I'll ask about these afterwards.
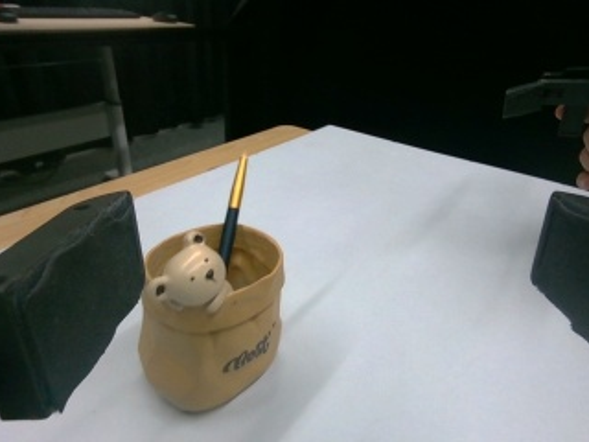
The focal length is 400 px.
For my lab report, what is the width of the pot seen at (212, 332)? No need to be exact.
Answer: 0.08 m
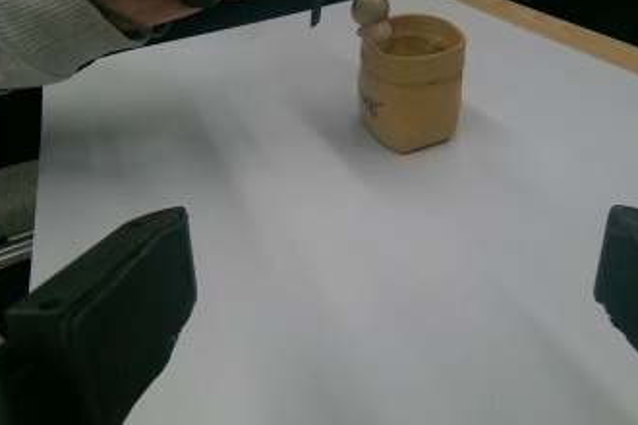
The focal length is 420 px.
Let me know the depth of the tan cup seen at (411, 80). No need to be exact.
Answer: 0.27 m
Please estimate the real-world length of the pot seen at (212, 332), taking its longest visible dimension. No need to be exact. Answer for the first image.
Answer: 0.11 m
